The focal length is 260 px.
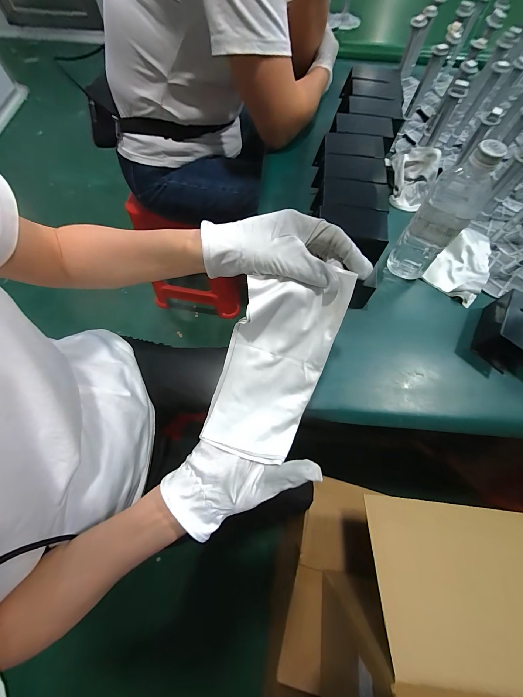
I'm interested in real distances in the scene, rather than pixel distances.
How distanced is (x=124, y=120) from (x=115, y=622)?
56.67 inches

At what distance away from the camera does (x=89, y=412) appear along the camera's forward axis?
1.183 feet

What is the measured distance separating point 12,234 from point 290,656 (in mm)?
852

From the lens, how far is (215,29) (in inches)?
16.71

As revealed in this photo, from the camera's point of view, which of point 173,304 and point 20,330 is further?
point 173,304

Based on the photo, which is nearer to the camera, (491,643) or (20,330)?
(20,330)

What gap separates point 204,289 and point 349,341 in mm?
814

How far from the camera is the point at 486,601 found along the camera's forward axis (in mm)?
360

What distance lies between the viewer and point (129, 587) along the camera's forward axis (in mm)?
893

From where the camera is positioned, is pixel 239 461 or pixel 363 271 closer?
pixel 363 271

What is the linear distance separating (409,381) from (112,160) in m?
2.08

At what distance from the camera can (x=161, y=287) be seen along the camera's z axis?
1131 mm

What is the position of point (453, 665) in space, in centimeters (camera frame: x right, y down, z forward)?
(22.8, 37.6, 31.4)

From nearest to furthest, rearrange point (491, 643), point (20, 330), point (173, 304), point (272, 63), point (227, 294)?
point (20, 330) < point (491, 643) < point (272, 63) < point (227, 294) < point (173, 304)

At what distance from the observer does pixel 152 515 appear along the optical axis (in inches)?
11.05

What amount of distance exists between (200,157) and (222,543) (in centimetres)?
119.1

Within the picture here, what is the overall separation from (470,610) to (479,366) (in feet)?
1.08

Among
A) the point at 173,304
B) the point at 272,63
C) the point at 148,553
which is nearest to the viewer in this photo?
the point at 148,553

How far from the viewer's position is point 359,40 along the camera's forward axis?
785 millimetres

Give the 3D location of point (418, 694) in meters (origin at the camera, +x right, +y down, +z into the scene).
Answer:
(0.283, 0.623, 0.477)

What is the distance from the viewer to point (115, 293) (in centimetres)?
120.3

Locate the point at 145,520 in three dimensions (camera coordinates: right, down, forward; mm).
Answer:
(-123, 182, 280)

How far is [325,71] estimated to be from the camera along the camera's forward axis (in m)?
0.62
